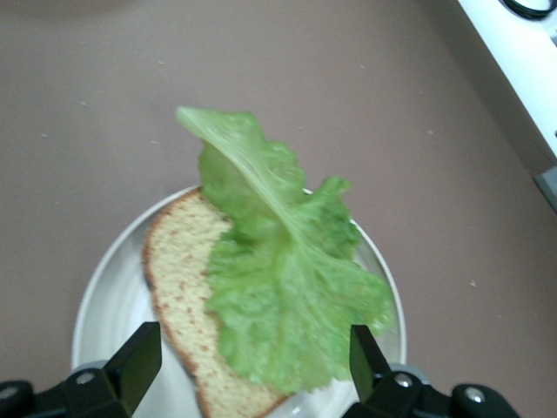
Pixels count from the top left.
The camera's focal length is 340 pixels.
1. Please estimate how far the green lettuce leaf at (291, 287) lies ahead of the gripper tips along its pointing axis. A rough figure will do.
1 in
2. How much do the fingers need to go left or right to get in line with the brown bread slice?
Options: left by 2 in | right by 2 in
left by 2 in
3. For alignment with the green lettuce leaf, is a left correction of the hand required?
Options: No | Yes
No
